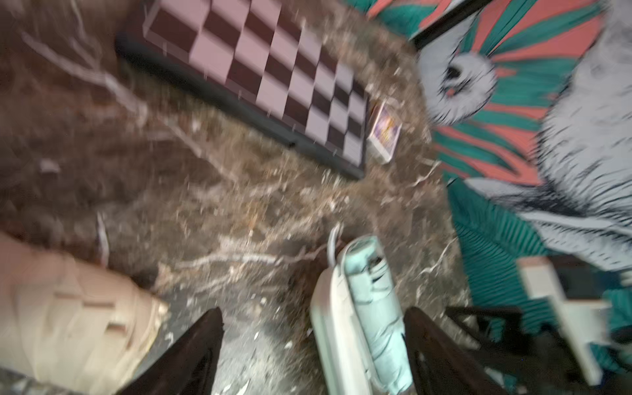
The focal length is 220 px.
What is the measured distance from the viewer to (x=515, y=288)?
52.7 centimetres

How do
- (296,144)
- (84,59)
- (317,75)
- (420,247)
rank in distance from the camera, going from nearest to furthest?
(84,59), (296,144), (317,75), (420,247)

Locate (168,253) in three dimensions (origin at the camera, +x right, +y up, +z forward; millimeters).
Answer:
(-115, -47, 179)

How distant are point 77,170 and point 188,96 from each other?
3.93 inches

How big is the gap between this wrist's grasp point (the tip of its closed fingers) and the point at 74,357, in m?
0.129

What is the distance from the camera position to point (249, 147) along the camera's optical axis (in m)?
0.238

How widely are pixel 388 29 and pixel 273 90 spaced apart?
0.421m

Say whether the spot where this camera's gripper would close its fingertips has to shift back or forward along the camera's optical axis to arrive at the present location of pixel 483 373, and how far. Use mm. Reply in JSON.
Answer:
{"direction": "back", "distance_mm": 35}

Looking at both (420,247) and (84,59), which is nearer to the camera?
(84,59)

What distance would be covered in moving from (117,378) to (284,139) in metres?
0.218

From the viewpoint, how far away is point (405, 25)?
55.8 centimetres

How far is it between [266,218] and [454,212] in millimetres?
583

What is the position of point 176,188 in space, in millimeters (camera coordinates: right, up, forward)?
(-115, 3, 190)

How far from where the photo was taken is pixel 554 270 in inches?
7.29

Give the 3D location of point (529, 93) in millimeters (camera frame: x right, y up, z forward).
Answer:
(473, 198, 476)

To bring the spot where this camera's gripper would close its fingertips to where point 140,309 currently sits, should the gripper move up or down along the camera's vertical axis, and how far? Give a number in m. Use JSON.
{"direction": "down", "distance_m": 0.019}

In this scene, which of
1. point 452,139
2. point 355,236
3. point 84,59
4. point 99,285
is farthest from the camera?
point 452,139

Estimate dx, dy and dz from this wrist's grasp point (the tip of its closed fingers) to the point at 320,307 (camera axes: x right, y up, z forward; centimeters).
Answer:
(1.0, -6.4, 14.0)

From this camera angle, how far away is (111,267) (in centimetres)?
15.8

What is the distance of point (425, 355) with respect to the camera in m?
0.079

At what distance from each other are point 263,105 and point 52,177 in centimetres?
16.3

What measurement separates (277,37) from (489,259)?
666mm

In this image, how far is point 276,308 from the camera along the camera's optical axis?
229mm

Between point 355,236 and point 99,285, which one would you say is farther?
point 355,236

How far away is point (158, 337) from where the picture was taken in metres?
0.168

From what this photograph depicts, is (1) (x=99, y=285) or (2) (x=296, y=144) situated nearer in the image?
(1) (x=99, y=285)

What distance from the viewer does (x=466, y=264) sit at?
0.600 meters
